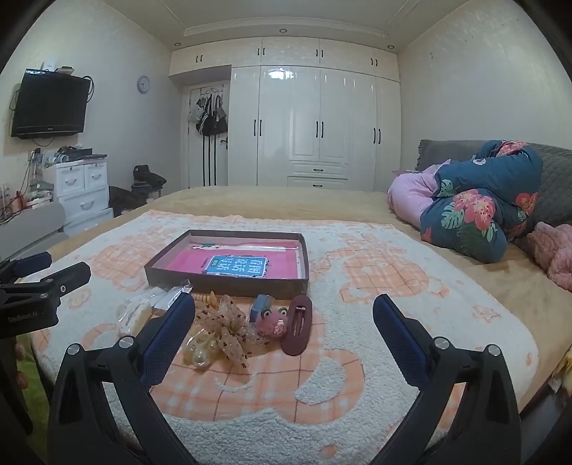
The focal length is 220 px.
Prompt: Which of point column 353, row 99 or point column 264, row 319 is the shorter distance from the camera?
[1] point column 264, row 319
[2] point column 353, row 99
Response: 1

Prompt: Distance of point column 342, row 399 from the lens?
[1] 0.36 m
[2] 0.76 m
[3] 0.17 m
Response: 3

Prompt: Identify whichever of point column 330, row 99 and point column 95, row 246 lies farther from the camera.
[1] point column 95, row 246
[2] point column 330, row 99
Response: 2

